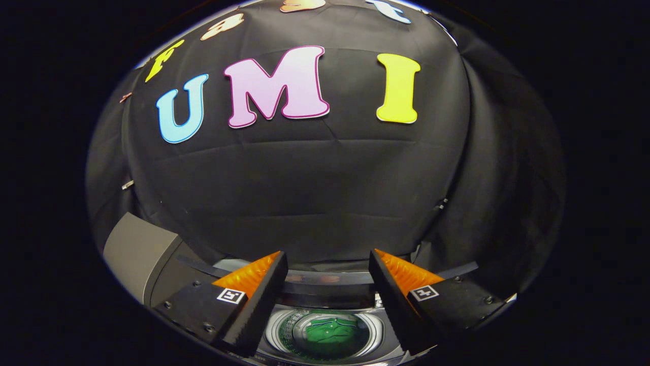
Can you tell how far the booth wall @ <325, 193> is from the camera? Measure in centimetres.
63.2 cm.

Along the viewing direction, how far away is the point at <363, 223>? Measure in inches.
28.4 in.

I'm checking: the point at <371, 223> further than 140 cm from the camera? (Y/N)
N.

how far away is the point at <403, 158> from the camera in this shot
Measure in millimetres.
570 mm.

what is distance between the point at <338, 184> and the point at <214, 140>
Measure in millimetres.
524 mm.

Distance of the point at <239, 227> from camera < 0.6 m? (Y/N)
N.

